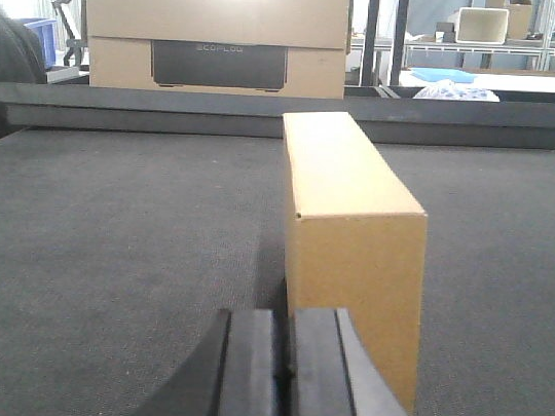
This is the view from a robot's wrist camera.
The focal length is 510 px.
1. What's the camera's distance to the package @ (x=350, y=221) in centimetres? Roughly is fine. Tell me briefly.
21 centimetres.
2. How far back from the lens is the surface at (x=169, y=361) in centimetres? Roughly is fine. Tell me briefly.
Looks like 35 centimetres.
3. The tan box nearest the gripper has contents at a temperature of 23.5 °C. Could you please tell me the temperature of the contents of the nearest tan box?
23.5 °C
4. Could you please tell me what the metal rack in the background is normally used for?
It is normally used for storing or holding items.
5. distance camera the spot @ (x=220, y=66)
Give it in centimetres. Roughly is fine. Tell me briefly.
Approximately 94 centimetres.
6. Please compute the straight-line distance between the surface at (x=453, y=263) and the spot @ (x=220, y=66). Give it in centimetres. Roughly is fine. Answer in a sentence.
It comes to 60 centimetres.
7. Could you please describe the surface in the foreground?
It is a flat, dark grey surface with a raised edge along the back.
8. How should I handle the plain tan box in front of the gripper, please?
Grip its sides gently, without crushing it.
